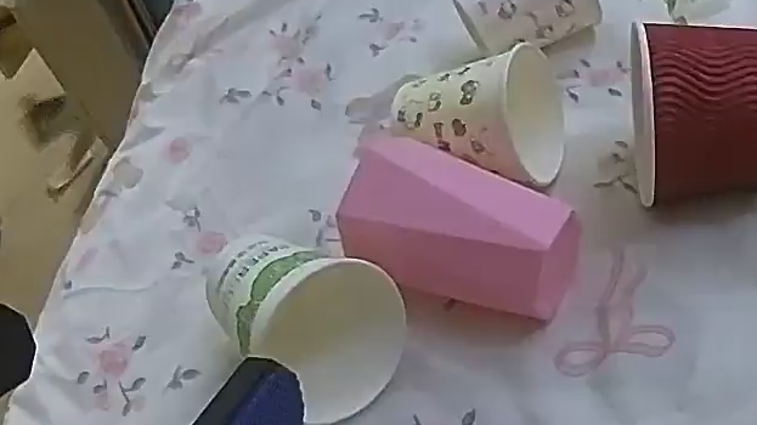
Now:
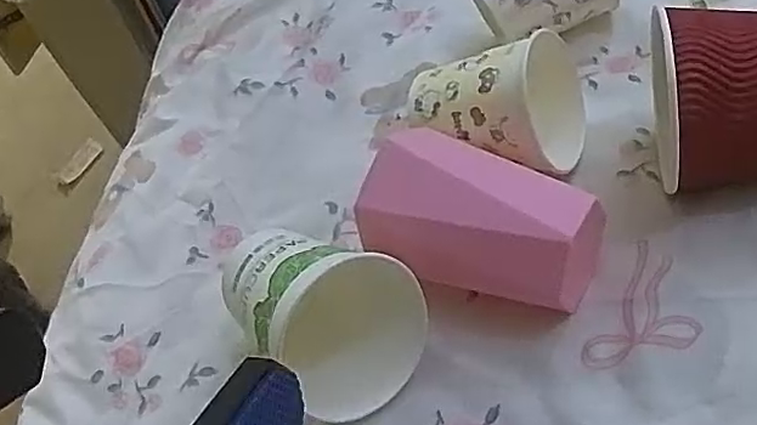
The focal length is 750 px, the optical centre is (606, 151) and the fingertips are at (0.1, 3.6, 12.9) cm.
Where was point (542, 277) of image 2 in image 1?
[518, 285]
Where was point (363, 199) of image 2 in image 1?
[346, 207]
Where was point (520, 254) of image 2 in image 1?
[497, 262]
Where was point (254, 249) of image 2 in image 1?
[237, 254]
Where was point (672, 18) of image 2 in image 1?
[650, 34]
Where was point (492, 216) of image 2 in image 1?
[471, 225]
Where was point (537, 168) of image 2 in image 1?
[516, 178]
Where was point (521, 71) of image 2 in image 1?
[502, 83]
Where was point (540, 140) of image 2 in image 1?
[519, 151]
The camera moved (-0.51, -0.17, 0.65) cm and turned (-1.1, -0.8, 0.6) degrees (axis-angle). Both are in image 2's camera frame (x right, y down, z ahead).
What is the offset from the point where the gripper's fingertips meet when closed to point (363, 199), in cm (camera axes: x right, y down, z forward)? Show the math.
In image 1: (346, 207)
Lens distortion: small
With the camera's turn undone = (346, 207) rotated by (1.1, 0.8, -0.6) degrees = (359, 195)
Shift in x = 359 - 363 = -4 px, too small to triangulate
Depth ≈ 30.7 cm
Right of the camera ≈ -10.3 cm
Down from the camera ≈ 2.1 cm
Offset = (right, down, depth) - fingertips = (-10.3, 2.1, 30.7) - (0.1, 3.6, 12.9) = (-10.4, -1.5, 17.8) cm
If I closed now, would that point be between the fingertips? no
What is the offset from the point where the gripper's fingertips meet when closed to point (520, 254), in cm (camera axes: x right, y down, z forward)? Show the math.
In image 1: (497, 262)
Lens distortion: small
With the camera's turn undone = (497, 262) rotated by (1.1, 0.8, -0.6) degrees = (509, 248)
Shift in x = 509 - 520 = -11 px
Pixels from centre = 509 - 606 = -97 px
Depth = (focal length * move right - pixels from centre * move ahead) / shift = (750 * (-0.51) - (-97) * 0.65) / (-11) = (-382.5 - (-63.05)) / (-11) = -319.45 / (-11) = 29.0 cm
Right of the camera = (x - centre x) * depth / focal length = (520 - 606) * 29.0 / 750 = -3.3 cm
Down from the camera = (y - centre y) * depth / focal length = (254 - 151) * 29.0 / 750 = 4.0 cm
Offset = (right, down, depth) - fingertips = (-3.3, 4.0, 29.0) - (0.1, 3.6, 12.9) = (-3.4, 0.4, 16.1) cm
If I closed now, would that point be between the fingertips? no
